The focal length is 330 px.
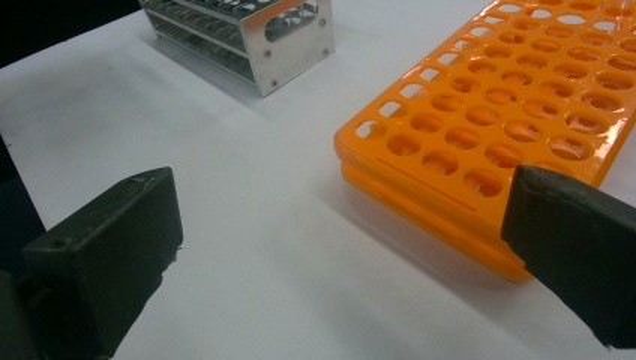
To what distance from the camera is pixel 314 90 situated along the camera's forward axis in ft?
1.012

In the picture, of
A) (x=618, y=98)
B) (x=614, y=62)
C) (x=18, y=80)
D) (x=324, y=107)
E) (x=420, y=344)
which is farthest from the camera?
(x=18, y=80)

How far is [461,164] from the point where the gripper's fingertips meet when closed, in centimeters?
8.3

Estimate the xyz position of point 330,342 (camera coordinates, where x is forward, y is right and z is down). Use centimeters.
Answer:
(16.3, 0.7, 8.2)

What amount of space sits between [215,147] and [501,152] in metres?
0.211

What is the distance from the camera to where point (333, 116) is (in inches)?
11.04

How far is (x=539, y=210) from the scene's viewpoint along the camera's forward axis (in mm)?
74

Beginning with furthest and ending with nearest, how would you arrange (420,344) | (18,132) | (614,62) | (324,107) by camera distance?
1. (18,132)
2. (324,107)
3. (614,62)
4. (420,344)

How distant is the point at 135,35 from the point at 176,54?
11.0 centimetres

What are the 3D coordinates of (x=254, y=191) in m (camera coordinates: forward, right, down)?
(0.237, -0.046, 0.008)

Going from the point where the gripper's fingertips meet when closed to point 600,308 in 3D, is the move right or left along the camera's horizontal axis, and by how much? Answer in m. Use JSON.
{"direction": "right", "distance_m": 0.047}

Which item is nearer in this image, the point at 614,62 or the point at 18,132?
the point at 614,62

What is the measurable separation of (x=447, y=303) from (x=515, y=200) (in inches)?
4.22

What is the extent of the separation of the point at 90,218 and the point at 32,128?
38.1 cm

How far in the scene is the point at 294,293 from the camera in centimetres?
18.3

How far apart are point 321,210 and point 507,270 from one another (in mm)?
111

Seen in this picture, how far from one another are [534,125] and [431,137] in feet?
0.182

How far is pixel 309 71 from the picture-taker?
333 mm

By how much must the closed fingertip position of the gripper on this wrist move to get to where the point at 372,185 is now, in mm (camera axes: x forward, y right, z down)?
(81, 24, -3)

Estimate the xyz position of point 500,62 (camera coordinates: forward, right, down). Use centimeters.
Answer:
(21.4, 12.1, -7.8)

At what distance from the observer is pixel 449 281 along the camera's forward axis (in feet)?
0.575

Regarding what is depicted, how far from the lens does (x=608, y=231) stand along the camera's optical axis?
0.060 metres

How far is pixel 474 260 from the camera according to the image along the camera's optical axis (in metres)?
0.169

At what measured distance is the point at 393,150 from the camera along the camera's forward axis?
0.603 ft

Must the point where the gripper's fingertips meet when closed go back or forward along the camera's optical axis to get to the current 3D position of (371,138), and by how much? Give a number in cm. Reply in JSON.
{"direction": "forward", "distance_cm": 7.3}

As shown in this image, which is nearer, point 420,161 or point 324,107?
point 420,161
